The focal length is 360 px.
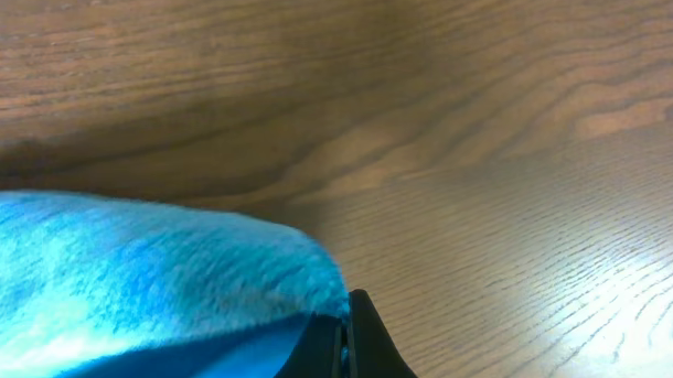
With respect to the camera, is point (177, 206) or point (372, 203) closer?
point (177, 206)

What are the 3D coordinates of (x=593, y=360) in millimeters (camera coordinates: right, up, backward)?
(197, -132, -271)

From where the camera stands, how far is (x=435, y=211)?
0.798 ft

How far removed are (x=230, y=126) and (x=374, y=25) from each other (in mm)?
115

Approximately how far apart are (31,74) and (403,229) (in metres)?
0.230

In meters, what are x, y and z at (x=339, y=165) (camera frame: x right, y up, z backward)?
(0.002, 0.015, -0.228)

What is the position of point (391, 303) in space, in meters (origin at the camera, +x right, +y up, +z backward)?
(0.036, -0.075, -0.234)

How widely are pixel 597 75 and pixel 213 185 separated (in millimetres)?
299

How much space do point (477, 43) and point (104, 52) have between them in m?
0.238

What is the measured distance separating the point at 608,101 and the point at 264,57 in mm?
267

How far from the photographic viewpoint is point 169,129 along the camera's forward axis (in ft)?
0.674

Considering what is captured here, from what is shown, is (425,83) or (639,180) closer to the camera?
(425,83)

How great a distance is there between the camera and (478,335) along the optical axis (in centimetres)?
24.9

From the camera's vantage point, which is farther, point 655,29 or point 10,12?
point 655,29

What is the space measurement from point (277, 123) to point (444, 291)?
0.516 ft

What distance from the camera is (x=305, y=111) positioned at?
0.734ft

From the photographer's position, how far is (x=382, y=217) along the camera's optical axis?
23.4cm

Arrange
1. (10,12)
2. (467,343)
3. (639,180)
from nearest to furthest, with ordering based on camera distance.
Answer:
(10,12) → (467,343) → (639,180)

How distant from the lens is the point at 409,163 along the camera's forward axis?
239mm

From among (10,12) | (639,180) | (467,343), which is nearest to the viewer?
(10,12)

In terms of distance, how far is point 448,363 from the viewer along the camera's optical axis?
243 mm

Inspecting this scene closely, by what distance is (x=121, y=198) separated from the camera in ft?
0.654

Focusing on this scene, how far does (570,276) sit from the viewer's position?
10.55 inches
